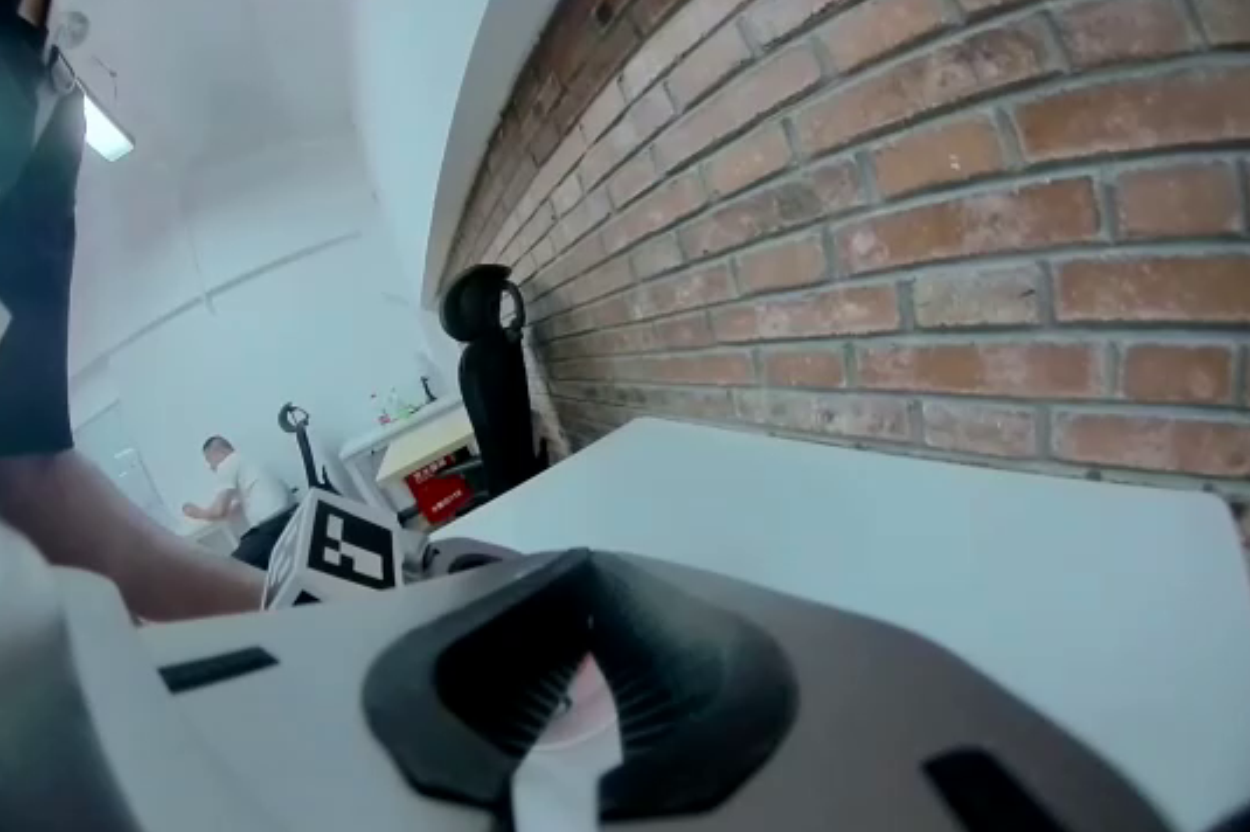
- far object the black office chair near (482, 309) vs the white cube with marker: the black office chair
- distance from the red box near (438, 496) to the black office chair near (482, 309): 160 centimeters
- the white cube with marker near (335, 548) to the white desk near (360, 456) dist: 192 centimeters
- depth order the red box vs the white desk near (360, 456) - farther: the red box
